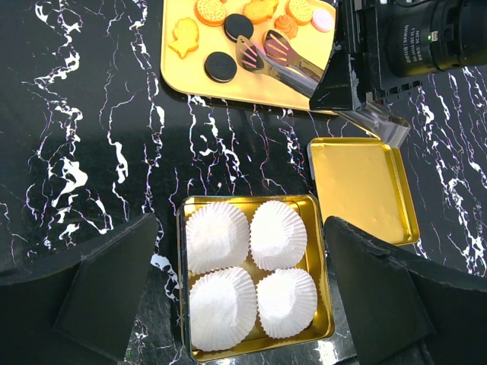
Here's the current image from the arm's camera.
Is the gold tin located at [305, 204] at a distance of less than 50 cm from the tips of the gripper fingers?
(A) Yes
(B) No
A
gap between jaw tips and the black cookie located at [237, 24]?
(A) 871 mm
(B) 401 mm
B
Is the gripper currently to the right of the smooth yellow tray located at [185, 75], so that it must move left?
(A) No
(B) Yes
B
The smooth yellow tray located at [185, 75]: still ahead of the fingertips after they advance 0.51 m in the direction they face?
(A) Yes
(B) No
B
